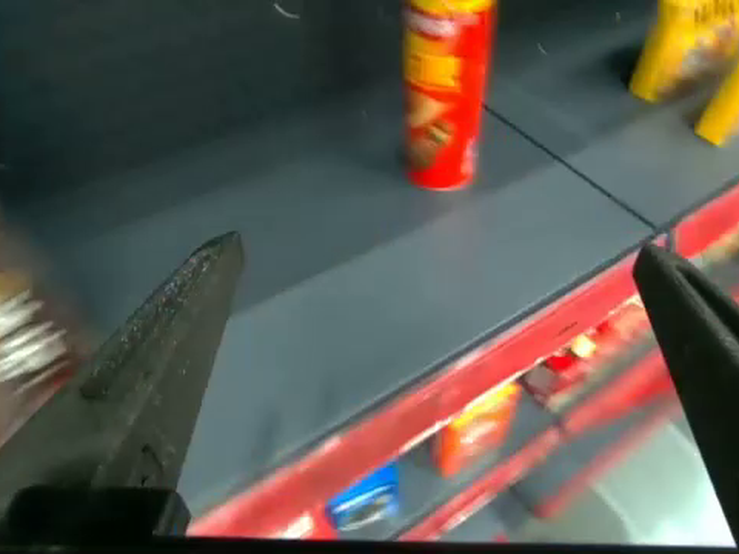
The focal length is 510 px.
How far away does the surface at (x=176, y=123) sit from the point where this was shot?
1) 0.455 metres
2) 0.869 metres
1
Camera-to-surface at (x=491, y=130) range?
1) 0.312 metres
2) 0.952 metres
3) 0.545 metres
3
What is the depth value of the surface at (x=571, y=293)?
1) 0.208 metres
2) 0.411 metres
2
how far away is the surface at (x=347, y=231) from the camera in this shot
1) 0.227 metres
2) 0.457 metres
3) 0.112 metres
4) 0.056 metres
2
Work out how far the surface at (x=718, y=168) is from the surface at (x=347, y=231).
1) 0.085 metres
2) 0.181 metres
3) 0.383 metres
3
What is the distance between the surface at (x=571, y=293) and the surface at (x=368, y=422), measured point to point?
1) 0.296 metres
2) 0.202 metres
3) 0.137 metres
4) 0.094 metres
2
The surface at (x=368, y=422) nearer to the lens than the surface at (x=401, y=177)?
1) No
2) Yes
2
